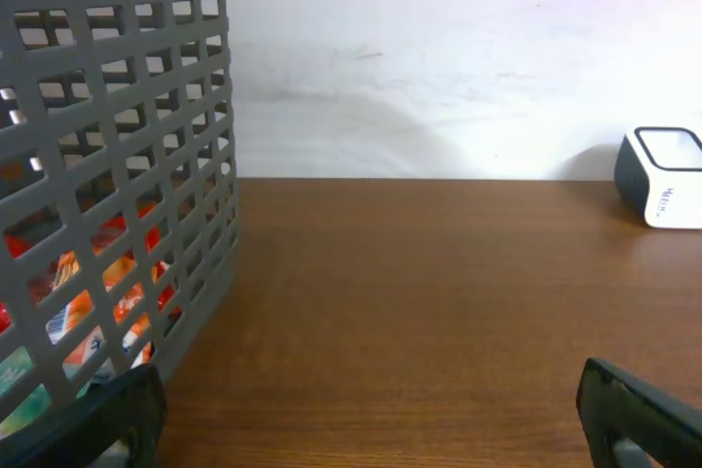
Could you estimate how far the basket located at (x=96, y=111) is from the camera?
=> Roughly 19.2 cm.
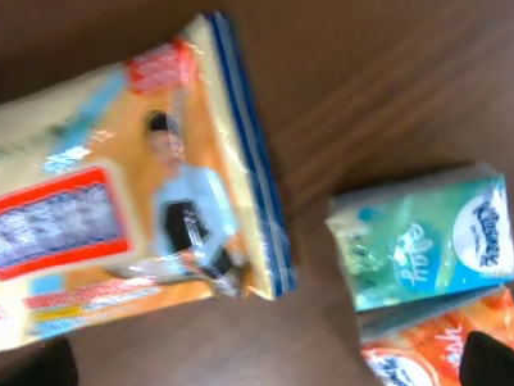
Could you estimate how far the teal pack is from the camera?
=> Roughly 18.1 cm.
